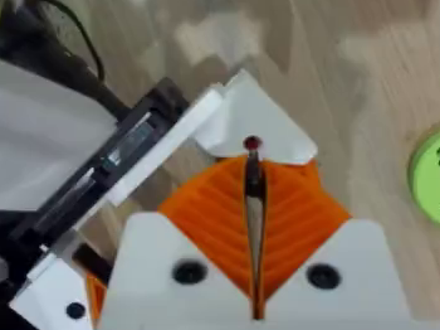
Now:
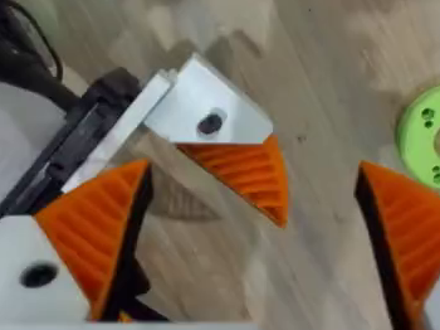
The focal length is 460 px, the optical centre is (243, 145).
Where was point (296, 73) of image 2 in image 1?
[317, 100]
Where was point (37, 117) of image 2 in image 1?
[90, 122]
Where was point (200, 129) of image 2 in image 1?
[246, 145]
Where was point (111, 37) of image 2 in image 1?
[140, 47]
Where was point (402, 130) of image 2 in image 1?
[416, 165]
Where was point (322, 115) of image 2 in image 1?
[338, 143]
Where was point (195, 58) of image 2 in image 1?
[246, 75]
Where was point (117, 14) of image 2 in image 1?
[149, 25]
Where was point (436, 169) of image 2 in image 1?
out of view
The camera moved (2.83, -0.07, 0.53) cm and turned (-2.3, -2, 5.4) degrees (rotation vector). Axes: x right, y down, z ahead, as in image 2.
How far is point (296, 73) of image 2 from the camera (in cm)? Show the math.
In image 1: (317, 100)
Lens distortion: small
With the camera's turn undone = (317, 100) rotated by (2.3, 2, -5.4) degrees = (328, 73)
Disparity in x = 328 - 296 = 32 px
Pixels from centre = 328 - 243 = 85 px
Depth = (focal length · move right - pixels from centre · move ahead) / disparity = (460 · 2.83 - 85 · 0.53) / 32 = (1301.8 - 45.05) / 32 = 1256.75 / 32 = 39.3 cm
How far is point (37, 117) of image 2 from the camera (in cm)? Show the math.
In image 1: (90, 122)
Lens distortion: small
With the camera's turn undone = (90, 122) rotated by (2.3, 2, -5.4) degrees = (105, 117)
Disparity in x = 105 - 37 = 68 px
Pixels from centre = 105 - 243 = -138 px
Depth = (focal length · move right - pixels from centre · move ahead) / disparity = (460 · 2.83 - (-138) · 0.53) / 68 = (1301.8 - (-73.14)) / 68 = 1374.94 / 68 = 20.2 cm
